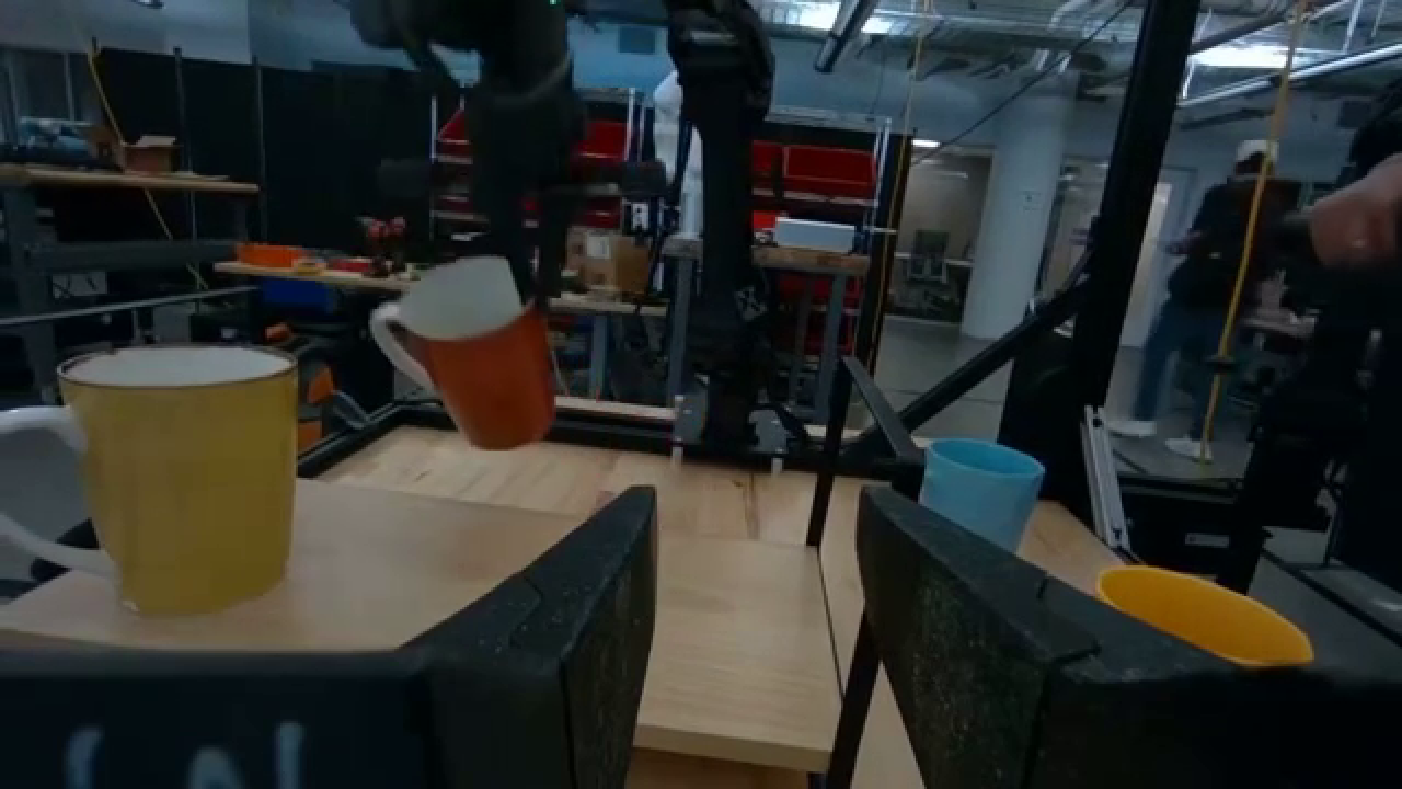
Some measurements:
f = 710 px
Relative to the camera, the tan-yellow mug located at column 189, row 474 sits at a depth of 31.8 centimetres.
